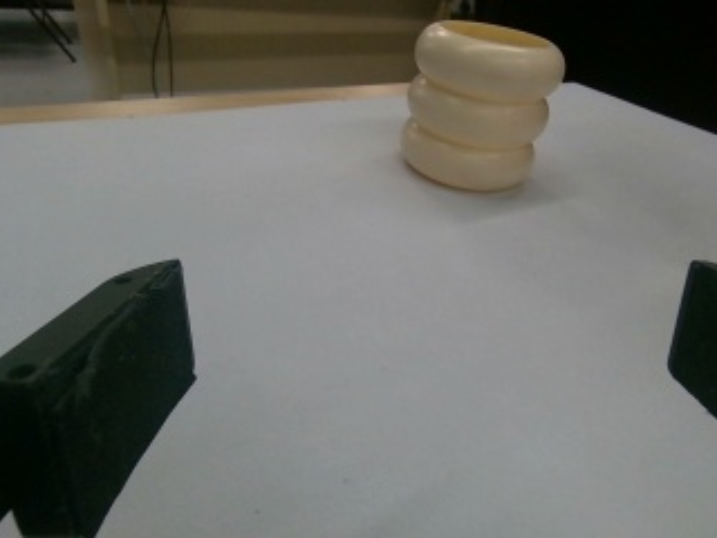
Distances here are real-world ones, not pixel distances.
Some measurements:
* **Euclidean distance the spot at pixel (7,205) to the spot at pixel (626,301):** 34.8cm
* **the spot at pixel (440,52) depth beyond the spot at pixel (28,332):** 11.3cm
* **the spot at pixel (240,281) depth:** 24.4cm
